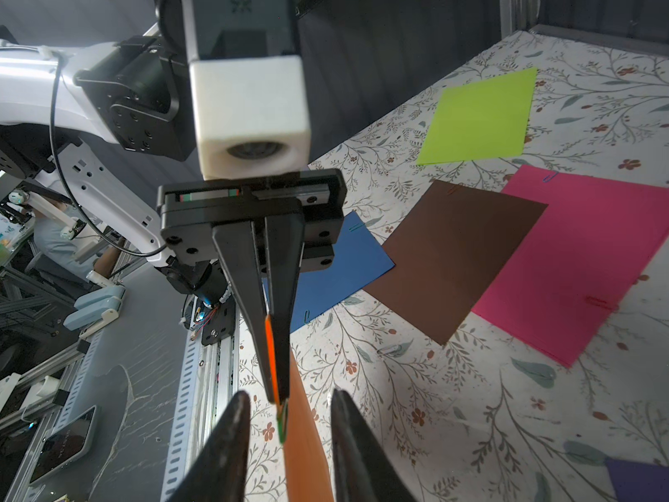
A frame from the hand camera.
The real-world width of the brown sheet seen at column 454, row 241 is close to 207mm.
The distance between the lens and the pink sheet seen at column 604, row 225 is 298mm.
